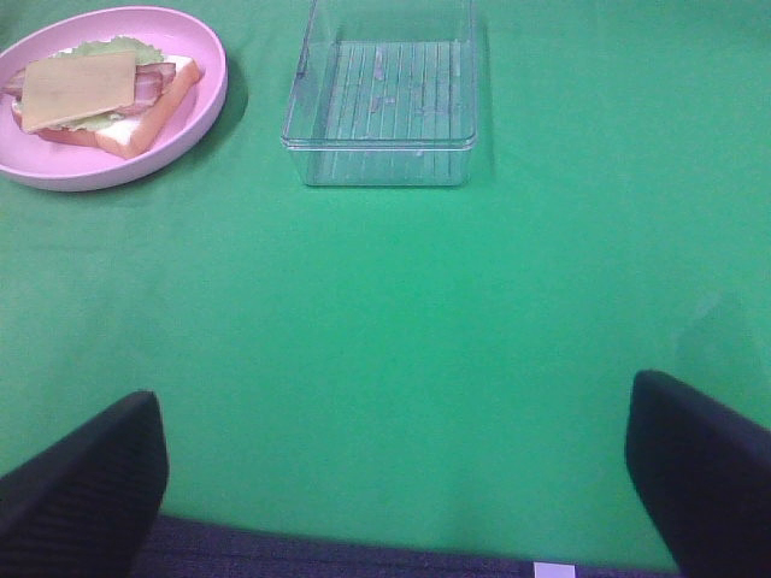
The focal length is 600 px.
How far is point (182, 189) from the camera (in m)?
0.45
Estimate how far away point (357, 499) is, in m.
0.32
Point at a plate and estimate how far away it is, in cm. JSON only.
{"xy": [33, 161], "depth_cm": 47.1}
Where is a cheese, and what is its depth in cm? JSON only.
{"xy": [76, 87], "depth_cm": 48.4}
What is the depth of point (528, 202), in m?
0.43
